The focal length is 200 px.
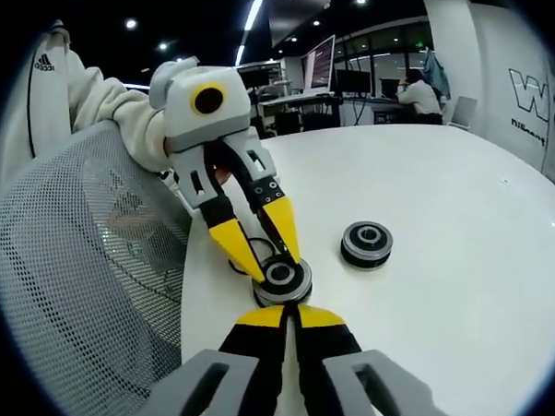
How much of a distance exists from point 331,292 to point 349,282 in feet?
0.055

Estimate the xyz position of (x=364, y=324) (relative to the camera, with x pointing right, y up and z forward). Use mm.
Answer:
(57, -76, 102)

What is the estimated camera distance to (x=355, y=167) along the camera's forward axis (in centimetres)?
30.3

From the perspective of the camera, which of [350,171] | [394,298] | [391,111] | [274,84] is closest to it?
[394,298]

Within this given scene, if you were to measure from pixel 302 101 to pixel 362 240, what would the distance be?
2.128ft

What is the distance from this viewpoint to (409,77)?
5.139ft

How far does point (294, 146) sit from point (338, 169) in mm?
177

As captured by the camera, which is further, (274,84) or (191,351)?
(274,84)

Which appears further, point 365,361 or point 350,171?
point 350,171

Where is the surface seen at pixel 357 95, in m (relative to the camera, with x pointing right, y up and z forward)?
(1.002, 1.446, 2.047)

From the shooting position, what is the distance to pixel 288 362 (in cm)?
9.0

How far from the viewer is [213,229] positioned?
0.410ft

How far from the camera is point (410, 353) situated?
7.3cm

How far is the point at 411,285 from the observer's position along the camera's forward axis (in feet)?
0.378

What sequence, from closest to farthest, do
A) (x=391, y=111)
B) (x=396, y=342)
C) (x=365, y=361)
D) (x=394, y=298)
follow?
(x=365, y=361), (x=396, y=342), (x=394, y=298), (x=391, y=111)

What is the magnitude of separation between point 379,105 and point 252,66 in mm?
3735

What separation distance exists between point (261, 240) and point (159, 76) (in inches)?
7.16

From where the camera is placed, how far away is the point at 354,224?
16.0 cm

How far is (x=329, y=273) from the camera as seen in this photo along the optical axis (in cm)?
14.4

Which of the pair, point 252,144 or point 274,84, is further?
point 274,84

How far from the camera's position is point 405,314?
9.8cm

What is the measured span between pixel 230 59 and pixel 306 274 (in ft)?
17.060

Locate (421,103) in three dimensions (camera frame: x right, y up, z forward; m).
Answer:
(1.511, 1.124, 1.426)
